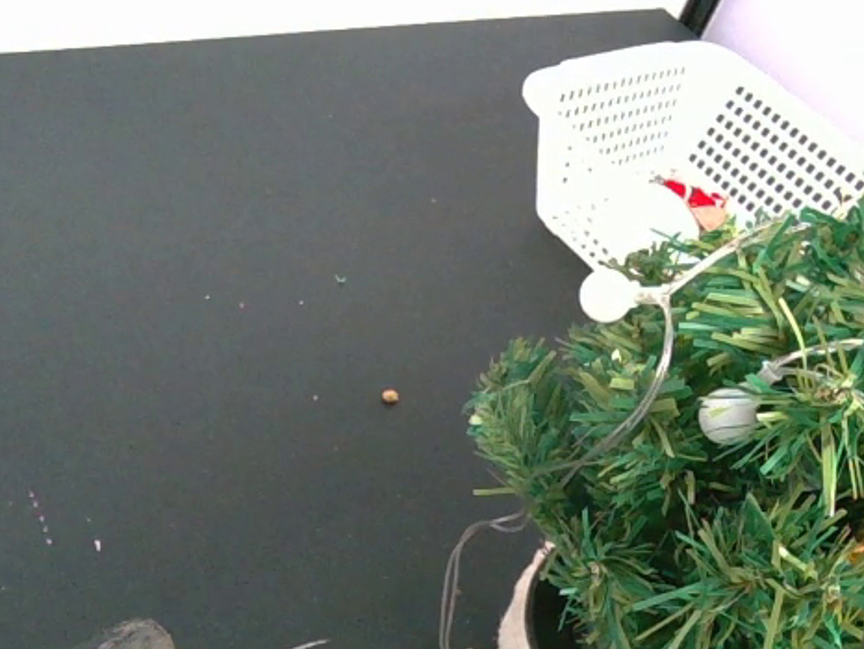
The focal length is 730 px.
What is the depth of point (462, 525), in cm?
40.7
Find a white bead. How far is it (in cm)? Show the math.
Position in the image: (727, 416)
Opposite edges: (728, 388), (728, 444)
Span in pixels = 444 − 388 = 56 px
Real span ≈ 1.5 cm
Depth = focal length × real span ÷ span in pixels = 730 × 1.5 ÷ 56 = 19.6 cm
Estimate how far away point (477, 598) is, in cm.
38.4
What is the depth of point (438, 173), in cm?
57.9
